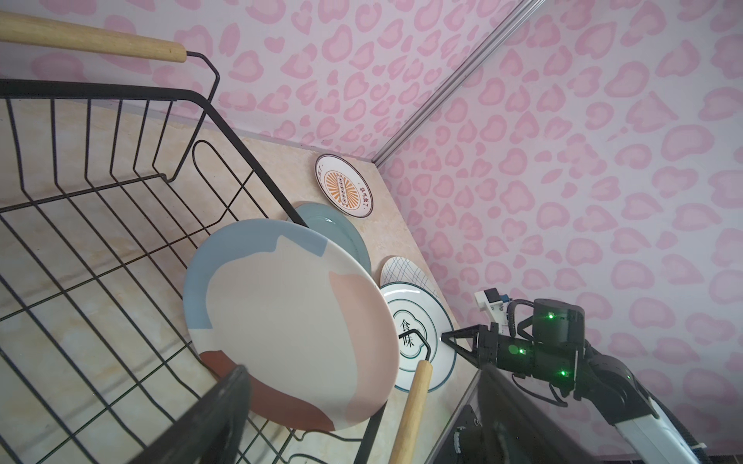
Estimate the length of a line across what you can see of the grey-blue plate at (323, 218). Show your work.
Actual size ≈ 19.0 cm
Opposite edges: (303, 203), (368, 254)
Size in pixels = √((368 − 303)² + (254 − 203)²) = 83 px
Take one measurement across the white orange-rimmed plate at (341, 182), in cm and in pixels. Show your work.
Actual size ≈ 20.0 cm
Opposite edges: (320, 156), (367, 216)
Size in pixels = √((367 − 320)² + (216 − 156)²) = 76 px
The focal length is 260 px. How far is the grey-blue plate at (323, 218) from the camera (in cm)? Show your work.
Distance = focal length × actual size / size in pixels = 260 × 19.0 / 83 = 59.5 cm
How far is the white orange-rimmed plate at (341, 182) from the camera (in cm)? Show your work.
Distance = focal length × actual size / size in pixels = 260 × 20.0 / 76 = 68.4 cm
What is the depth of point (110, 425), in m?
0.257
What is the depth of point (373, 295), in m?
0.252
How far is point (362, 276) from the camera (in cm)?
24.9
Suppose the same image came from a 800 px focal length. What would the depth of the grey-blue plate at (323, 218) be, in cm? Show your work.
Distance = focal length × actual size / size in pixels = 800 × 19.0 / 83 = 183.1 cm
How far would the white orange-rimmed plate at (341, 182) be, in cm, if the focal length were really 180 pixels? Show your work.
Distance = focal length × actual size / size in pixels = 180 × 20.0 / 76 = 47.4 cm
